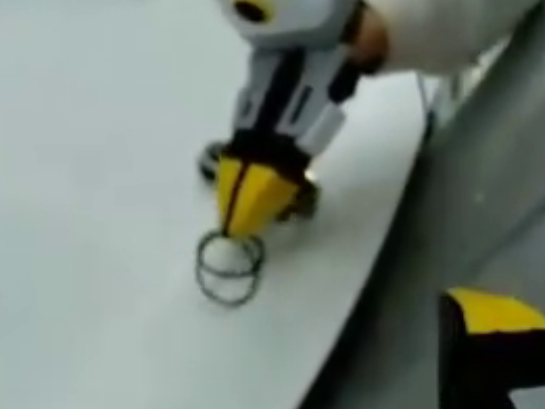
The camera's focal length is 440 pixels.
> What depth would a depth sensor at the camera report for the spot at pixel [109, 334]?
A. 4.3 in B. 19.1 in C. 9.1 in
C.
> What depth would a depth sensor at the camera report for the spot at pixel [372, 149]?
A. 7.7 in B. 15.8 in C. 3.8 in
B.
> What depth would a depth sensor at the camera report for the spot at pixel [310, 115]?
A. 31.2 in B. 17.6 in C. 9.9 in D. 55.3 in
C.
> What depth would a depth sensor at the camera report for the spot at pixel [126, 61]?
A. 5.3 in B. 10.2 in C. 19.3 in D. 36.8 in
C.
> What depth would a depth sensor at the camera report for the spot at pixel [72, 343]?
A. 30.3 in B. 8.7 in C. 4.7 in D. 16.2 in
B.
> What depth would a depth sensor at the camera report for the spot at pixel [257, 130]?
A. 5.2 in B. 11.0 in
B.
